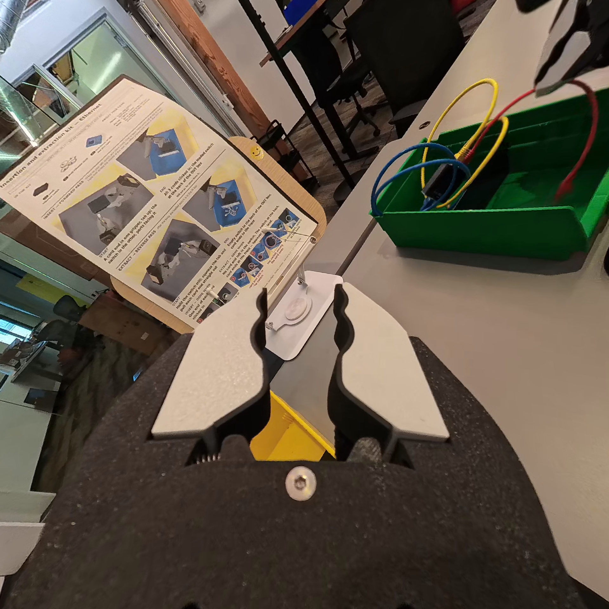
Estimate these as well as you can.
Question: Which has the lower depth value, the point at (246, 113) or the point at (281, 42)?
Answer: That would be the point at (281, 42).

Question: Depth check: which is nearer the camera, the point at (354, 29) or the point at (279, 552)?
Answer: Pretty sure it's the point at (279, 552).

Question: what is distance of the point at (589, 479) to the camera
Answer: Depth: 9.0 in.

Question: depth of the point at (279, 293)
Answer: I'd say 17.6 in.

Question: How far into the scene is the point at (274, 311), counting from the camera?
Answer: The point at (274, 311) sits about 25.8 in away.

